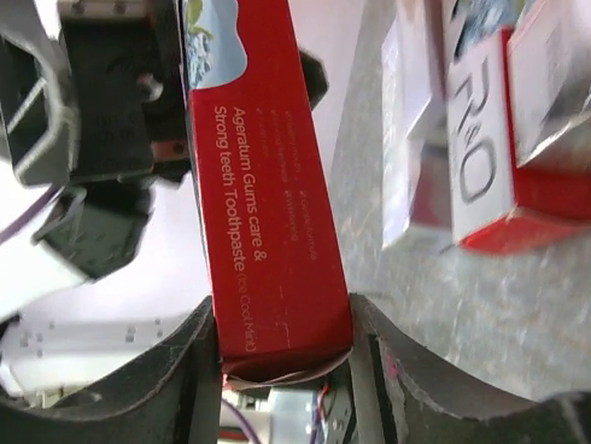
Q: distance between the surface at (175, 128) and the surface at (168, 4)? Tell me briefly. About 2.6 in, straight-line.
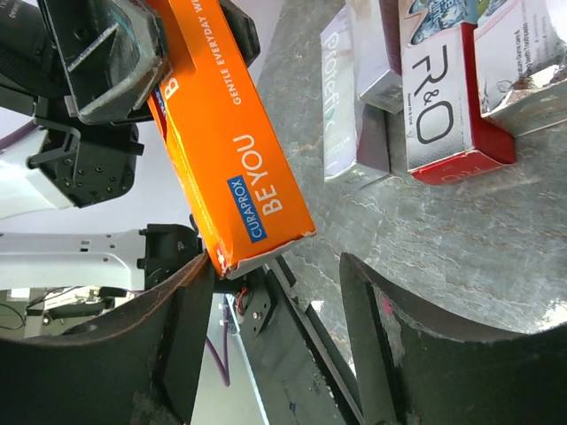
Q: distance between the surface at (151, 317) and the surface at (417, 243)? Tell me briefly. About 8.6 in, straight-line.
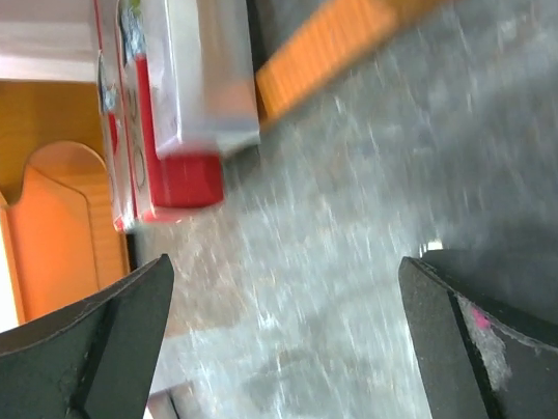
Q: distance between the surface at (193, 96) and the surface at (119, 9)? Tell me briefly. About 4.4 in, straight-line.
